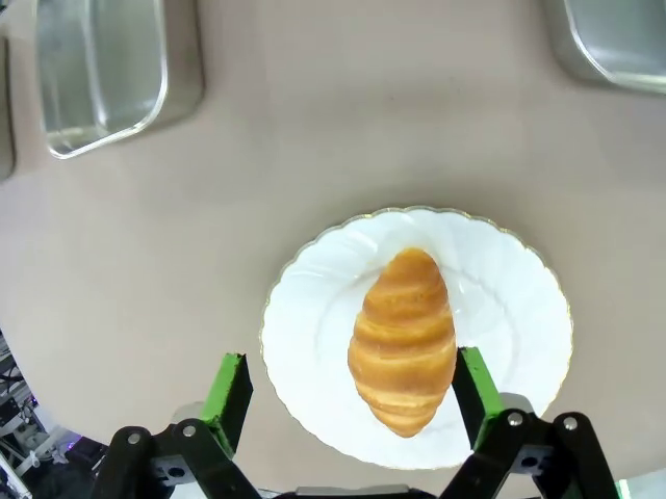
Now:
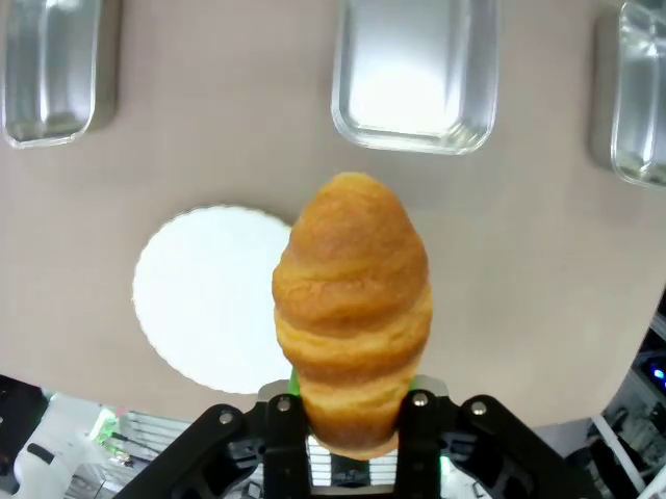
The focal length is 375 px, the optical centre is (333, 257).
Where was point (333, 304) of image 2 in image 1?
moved
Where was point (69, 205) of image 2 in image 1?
[152, 234]
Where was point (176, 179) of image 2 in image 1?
[314, 175]
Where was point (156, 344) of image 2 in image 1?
[298, 417]
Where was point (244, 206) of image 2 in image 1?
[431, 207]
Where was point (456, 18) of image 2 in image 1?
out of view
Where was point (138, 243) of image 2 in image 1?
[262, 280]
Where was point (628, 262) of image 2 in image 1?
out of view
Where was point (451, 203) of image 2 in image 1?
out of view
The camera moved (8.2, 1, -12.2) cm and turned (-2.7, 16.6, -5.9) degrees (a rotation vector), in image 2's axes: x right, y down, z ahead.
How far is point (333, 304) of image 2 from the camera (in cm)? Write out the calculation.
Match in image 1: it moved, so can't triangulate
Depth ≈ 9.2 cm
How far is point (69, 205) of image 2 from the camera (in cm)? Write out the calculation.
Match in image 1: (152, 234)
Lens distortion: too large to triangulate
Depth ≈ 34.4 cm
